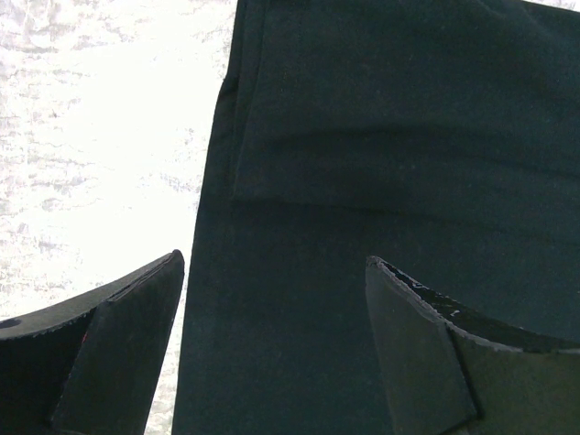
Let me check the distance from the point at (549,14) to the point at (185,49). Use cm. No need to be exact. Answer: That's roughly 22 centimeters.
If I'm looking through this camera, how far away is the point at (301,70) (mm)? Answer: Somewhere near 205 millimeters.
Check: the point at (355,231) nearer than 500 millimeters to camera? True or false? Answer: true
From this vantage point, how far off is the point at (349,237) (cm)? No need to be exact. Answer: Approximately 24 centimeters.
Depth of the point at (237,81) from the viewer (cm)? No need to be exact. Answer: 21 centimeters or so.
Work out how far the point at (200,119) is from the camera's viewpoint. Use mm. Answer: 214 millimeters.
